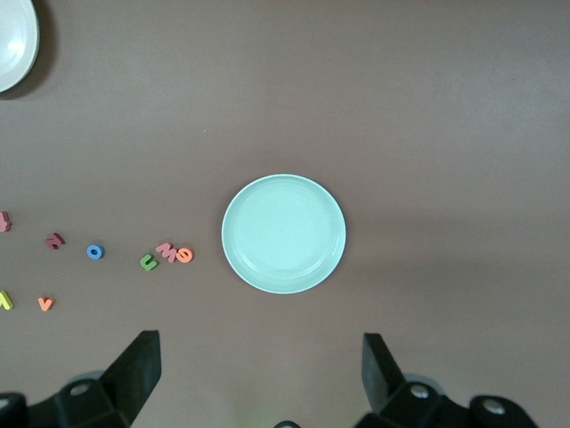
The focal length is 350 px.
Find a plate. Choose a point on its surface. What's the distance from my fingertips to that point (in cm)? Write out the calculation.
Where the fingertips would meet: pixel (264, 341), depth ~ 16.4 cm
Plate: pixel (283, 227), depth ~ 56.8 cm
Forward = object depth - fingertip depth = 56.8 - 16.4 = 40.4 cm
Right of the fingertips ~ 0.5 cm
Down from the fingertips ~ -3.9 cm
Total distance = sqrt(forward**2 + right**2 + down**2) = sqrt(40.4**2 + 0.5**2 + (-3.9)**2) = 40.6 cm
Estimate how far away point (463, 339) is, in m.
0.609
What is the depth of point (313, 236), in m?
0.570
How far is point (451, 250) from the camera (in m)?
0.574
